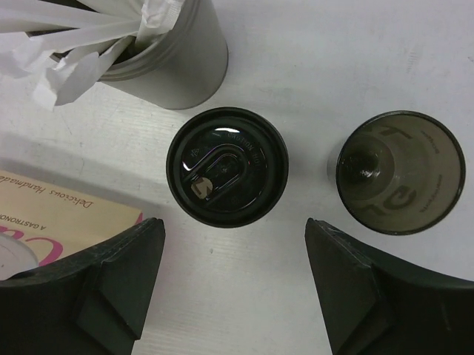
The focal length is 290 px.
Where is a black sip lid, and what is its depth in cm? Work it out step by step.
Pixel: (227, 159)
Opposite edges: (167, 167), (287, 167)
Apparent span = 287 − 167 = 120 px
True span ≈ 8.6 cm
Depth = focal length × true span ÷ apparent span = 290 × 8.6 ÷ 120 = 20.8 cm
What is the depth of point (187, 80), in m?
0.227
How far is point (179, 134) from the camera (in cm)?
20.7
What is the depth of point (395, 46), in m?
0.285
